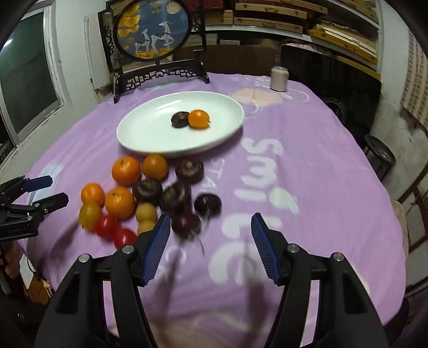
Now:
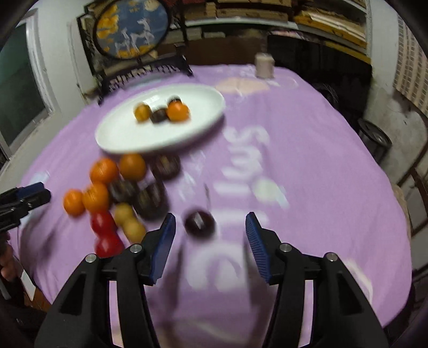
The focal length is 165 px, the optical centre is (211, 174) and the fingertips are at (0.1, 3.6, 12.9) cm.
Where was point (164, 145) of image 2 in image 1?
[185, 148]
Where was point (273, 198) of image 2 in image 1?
[287, 206]
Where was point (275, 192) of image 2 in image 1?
[288, 201]
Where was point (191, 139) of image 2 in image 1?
[212, 146]
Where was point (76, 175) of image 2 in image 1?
[95, 170]
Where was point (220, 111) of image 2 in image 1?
[239, 121]
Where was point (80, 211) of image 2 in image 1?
[99, 205]
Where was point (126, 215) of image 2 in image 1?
[148, 214]
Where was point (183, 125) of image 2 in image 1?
[203, 131]
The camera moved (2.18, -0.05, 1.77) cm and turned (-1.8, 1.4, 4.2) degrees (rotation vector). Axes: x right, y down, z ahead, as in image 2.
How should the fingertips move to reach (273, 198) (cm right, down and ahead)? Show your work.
Same point in image 1: (287, 206)
Lens distortion: too large to triangulate
Depth by eye ≈ 17.0 cm
Right of the camera ≈ 6.8 cm
Down from the camera ≈ 2.6 cm
Offset = (right, down, depth) - fingertips = (6.8, 2.6, 17.0) - (0.1, 3.6, 12.9) = (6.7, -1.0, 4.1) cm
Between the fingers? no
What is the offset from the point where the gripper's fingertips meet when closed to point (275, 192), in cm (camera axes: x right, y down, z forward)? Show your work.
Same point in image 1: (288, 201)
Lens distortion: small
With the camera's turn undone = (288, 201) rotated by (1.8, -1.4, -4.2) degrees = (284, 190)
Shift in x = 284 - 275 = 9 px, too small to triangulate
Depth by eye ≈ 17.5 cm
Right of the camera ≈ 7.2 cm
Down from the camera ≈ 2.0 cm
Offset = (right, down, depth) - fingertips = (7.2, 2.0, 17.5) - (0.1, 3.6, 12.9) = (7.1, -1.6, 4.6) cm
Between the fingers? no
